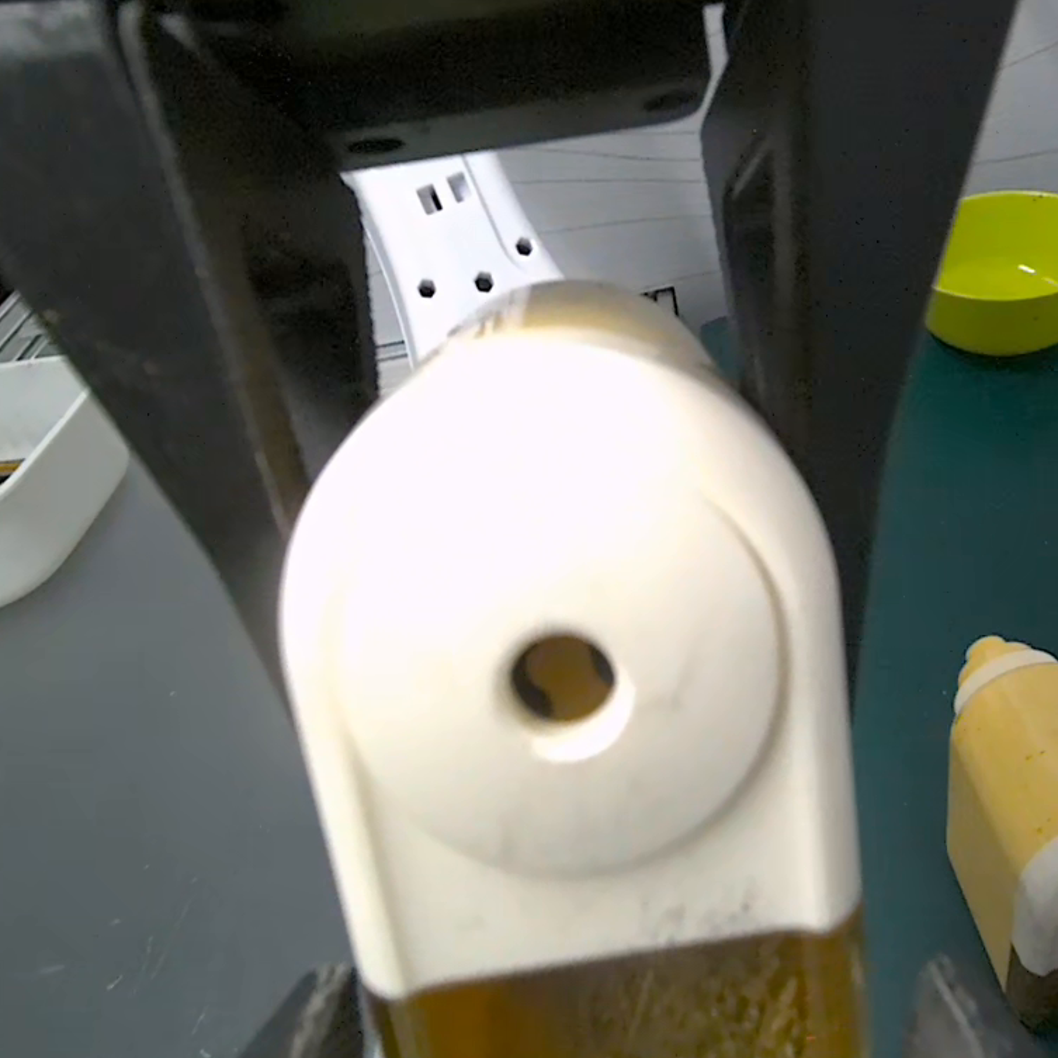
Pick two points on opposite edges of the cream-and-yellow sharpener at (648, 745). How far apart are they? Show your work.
True size ≈ 4.3 cm
Endpoints: (316, 797), (847, 715)
Size in pixels = √((847 - 316)² + (797 - 715)²) = 537 px
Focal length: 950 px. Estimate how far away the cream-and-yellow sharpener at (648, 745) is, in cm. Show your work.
Distance from the camera = focal length × true size / size in pixels = 950 × 4.3 / 537 = 7.6 cm
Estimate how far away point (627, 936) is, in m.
0.080
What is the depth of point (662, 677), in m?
0.071
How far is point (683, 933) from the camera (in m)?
0.080
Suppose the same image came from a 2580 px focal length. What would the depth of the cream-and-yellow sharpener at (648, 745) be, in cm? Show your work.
Distance from the camera = focal length × true size / size in pixels = 2580 × 4.3 / 537 = 20.7 cm
